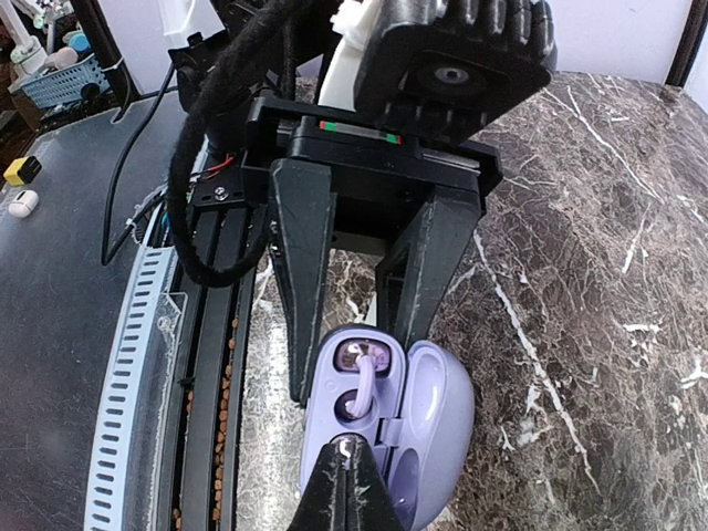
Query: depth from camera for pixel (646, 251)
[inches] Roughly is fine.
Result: 11
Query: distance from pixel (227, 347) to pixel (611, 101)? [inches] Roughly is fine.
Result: 23
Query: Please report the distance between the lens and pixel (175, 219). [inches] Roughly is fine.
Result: 4
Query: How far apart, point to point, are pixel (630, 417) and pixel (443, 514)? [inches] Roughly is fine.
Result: 6
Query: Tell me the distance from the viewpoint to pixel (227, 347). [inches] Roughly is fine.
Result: 11
